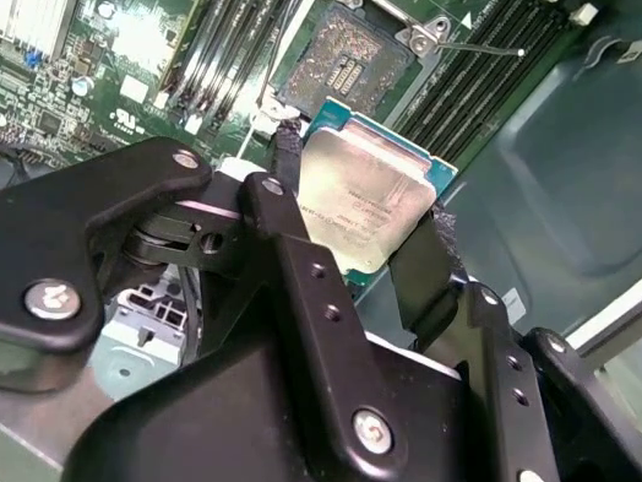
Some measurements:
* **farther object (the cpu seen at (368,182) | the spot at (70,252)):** The cpu seen at (368,182)
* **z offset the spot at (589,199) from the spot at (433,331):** 2.7 inches
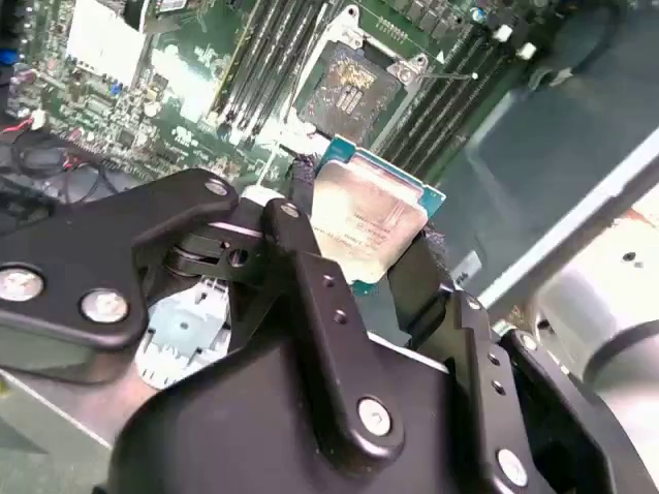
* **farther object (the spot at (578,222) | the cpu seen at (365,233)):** The spot at (578,222)
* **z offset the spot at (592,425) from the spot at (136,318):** 1.1 inches
